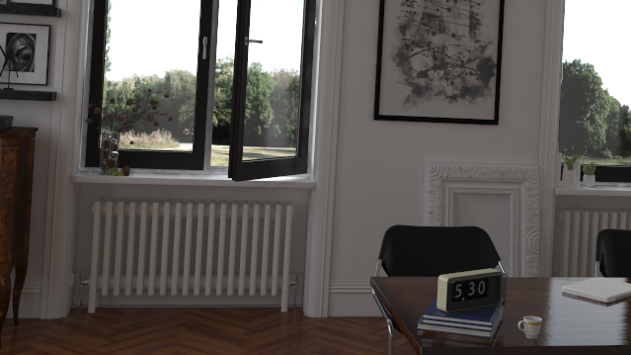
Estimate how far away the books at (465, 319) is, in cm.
323.5
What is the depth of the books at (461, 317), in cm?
323.5
